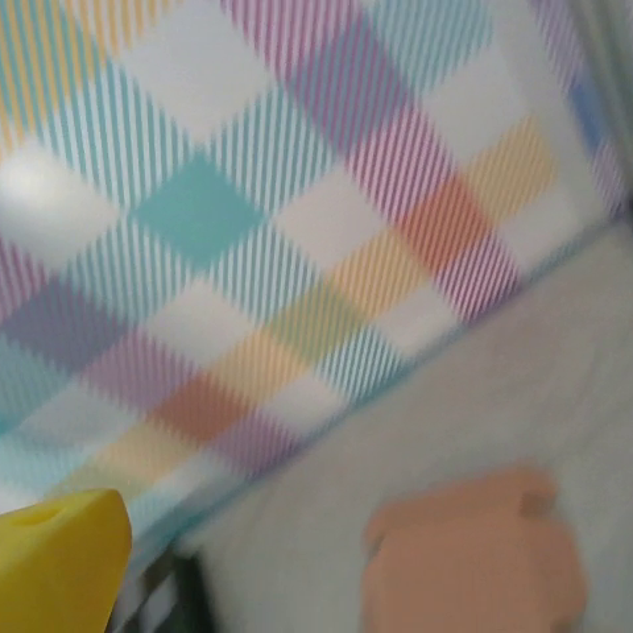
With the gripper as reference, the box at (474, 561) sits to the right.
In the end effector frame, the vertical misalignment between the approach axis and the box at (474, 561) is thirty-two centimetres down.
The distance between the camera and the box at (474, 561) comes out to forty-five centimetres.
